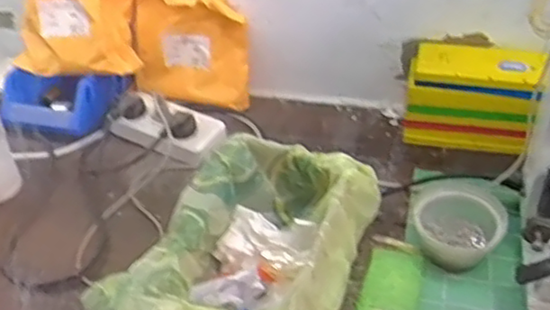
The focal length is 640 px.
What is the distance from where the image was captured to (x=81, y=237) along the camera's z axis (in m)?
0.748

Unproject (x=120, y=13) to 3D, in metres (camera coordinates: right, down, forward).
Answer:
(-0.215, -0.196, 0.898)

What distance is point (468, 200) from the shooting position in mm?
708

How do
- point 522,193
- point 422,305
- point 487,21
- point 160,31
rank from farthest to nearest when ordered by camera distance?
point 160,31, point 487,21, point 522,193, point 422,305

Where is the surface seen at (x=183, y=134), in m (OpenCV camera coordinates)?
(-0.118, -0.026, 0.835)

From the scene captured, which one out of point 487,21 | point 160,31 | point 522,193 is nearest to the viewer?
point 522,193

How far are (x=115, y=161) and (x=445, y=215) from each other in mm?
432

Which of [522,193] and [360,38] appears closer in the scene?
[522,193]

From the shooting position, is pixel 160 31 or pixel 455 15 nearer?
pixel 455 15

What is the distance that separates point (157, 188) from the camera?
2.662 feet

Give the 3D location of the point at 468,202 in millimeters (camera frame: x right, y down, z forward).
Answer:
(214, 52, 707)

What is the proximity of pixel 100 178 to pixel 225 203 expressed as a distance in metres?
0.224

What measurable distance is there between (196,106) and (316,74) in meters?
0.178

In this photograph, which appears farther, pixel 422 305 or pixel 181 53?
pixel 181 53

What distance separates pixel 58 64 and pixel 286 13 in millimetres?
315

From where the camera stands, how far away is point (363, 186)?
69.2cm

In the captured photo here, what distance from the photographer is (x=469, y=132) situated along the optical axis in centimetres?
82.3

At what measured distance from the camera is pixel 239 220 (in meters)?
0.688

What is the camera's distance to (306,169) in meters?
0.690

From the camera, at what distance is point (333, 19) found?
86.8 centimetres

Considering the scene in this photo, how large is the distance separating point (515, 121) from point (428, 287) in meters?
0.261

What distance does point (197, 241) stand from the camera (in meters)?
0.604

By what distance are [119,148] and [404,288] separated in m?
0.434
